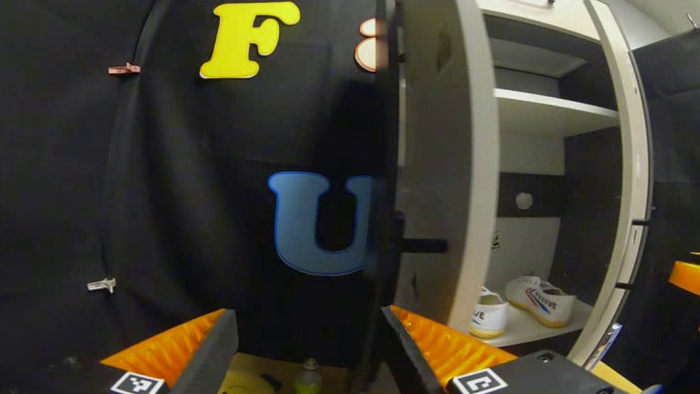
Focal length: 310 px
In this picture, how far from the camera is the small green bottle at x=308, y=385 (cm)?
It's roughly 52 cm from the lens.
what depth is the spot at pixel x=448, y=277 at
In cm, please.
Its depth is about 17 cm.
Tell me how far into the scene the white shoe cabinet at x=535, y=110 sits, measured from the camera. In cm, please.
47 cm or so.
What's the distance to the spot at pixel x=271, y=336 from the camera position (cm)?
I'd estimate 82 cm.
